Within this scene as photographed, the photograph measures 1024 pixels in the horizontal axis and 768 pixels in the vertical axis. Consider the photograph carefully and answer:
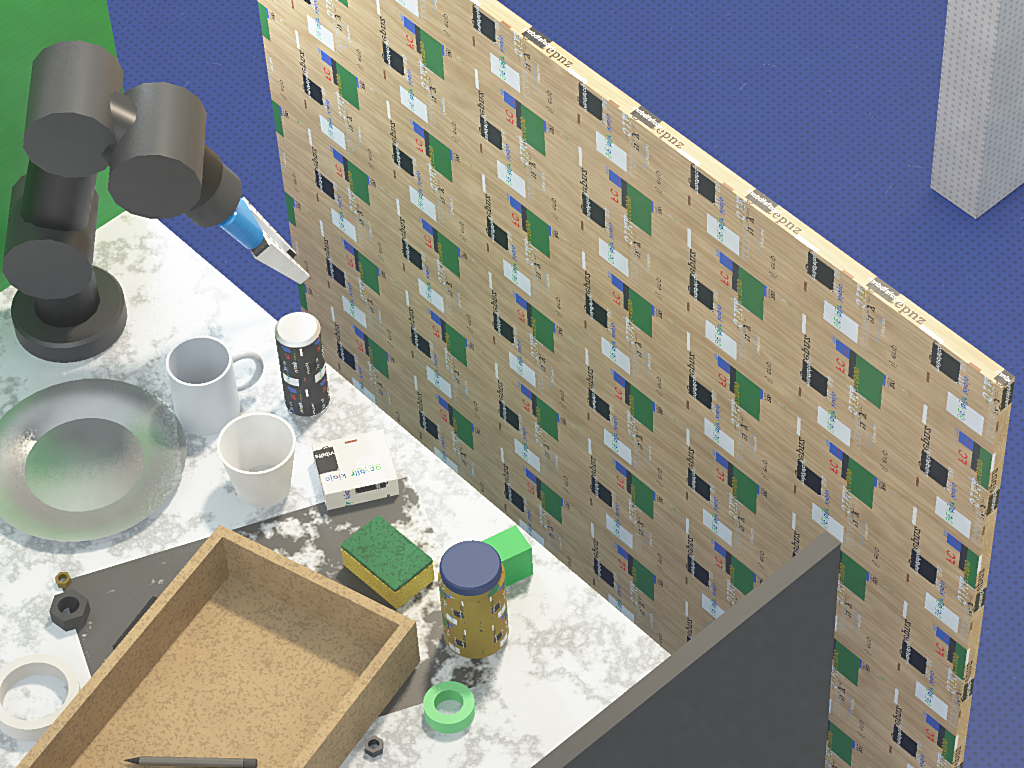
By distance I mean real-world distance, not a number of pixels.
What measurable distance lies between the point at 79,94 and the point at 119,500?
47.5cm

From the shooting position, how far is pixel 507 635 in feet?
10.998

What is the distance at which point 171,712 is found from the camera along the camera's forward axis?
130.50 inches

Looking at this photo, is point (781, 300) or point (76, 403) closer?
point (781, 300)

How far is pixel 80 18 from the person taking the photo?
3.542 m

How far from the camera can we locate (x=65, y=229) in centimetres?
350.6

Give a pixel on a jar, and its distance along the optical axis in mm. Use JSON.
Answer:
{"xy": [473, 599], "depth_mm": 3259}

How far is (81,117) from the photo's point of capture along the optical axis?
10.962ft

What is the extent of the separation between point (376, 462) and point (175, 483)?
0.232 m

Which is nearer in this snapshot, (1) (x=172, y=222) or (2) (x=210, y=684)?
(2) (x=210, y=684)

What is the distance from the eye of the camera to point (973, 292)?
490.2 cm

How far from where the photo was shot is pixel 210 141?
518.8 cm

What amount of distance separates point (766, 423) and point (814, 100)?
189.6 cm

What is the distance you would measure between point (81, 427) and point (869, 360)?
97.6 centimetres

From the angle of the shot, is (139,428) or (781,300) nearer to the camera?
(781,300)

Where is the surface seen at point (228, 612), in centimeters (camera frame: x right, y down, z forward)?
(-31.5, 25.4, 339.7)

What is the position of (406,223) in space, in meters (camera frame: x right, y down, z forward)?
(-0.132, -0.200, 3.810)

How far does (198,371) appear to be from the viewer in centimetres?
358.7

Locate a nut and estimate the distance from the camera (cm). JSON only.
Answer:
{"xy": [68, 602], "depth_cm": 340.7}
